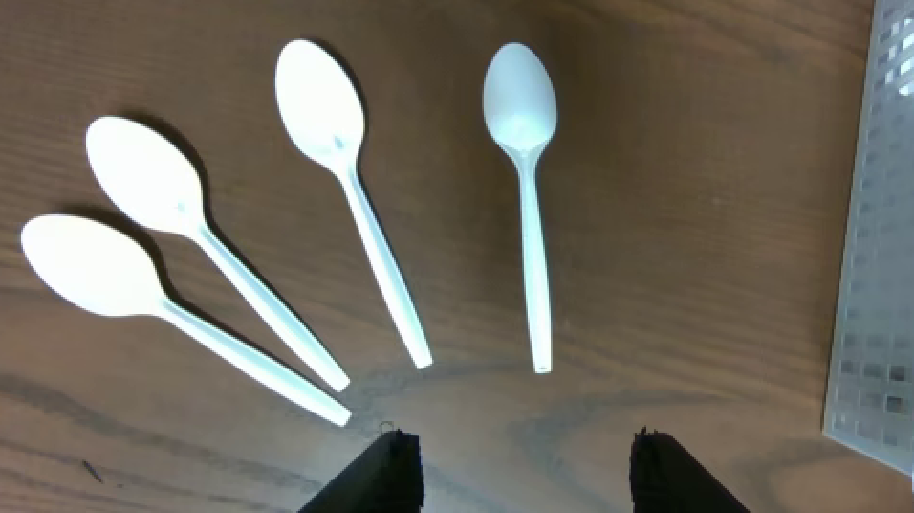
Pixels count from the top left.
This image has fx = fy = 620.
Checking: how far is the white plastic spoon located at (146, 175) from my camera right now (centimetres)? 29.5cm.
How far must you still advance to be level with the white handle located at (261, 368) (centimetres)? 16.7cm.
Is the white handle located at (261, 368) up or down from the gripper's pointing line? Down.
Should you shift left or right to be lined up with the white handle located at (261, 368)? Left.
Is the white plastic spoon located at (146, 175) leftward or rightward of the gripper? Left.
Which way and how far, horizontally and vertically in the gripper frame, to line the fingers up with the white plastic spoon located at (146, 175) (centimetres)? Left 17.8cm; down 2.7cm.
